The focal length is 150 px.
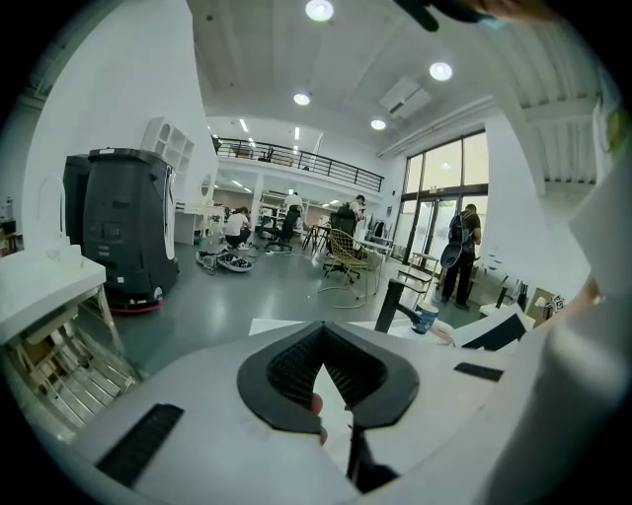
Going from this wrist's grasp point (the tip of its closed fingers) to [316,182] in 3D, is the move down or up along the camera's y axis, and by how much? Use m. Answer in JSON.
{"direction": "up", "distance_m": 2.543}

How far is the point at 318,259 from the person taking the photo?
3065 millimetres

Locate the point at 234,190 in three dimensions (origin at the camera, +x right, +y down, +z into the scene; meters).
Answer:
(-3.499, -2.484, 5.441)

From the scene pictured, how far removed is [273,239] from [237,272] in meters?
2.382

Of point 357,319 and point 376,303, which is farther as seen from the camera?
point 376,303

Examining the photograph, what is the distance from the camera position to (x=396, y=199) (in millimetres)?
5091

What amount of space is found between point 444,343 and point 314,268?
7.076 ft

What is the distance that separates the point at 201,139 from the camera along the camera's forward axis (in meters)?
2.035

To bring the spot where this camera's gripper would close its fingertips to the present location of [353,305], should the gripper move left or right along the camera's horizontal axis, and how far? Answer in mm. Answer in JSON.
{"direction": "right", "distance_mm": 345}

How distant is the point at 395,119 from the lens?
147.10 inches

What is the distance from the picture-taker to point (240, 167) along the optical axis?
440.8 cm

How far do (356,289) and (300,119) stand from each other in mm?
5871

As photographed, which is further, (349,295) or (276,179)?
(276,179)

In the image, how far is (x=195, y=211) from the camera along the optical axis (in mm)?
1964

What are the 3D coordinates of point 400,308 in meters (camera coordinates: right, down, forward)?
(0.206, 0.146, 0.337)

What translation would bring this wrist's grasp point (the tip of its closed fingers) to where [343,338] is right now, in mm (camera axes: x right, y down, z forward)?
(7, 0, -28)

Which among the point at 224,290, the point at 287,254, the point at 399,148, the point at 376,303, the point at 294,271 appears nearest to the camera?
the point at 224,290

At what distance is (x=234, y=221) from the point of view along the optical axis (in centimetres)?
236.9

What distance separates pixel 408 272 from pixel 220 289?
84.82 inches

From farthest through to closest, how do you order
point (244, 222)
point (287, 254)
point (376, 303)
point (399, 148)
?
point (399, 148)
point (287, 254)
point (244, 222)
point (376, 303)

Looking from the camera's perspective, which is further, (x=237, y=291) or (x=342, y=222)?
(x=342, y=222)

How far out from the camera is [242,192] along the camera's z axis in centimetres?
555.0

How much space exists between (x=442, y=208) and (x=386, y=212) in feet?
7.437

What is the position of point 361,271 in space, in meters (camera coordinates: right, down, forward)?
(0.836, 0.414, 2.838)

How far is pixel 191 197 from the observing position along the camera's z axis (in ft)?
7.259

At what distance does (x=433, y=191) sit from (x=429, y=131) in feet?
6.158

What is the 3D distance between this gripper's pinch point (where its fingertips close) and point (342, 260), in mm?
1570
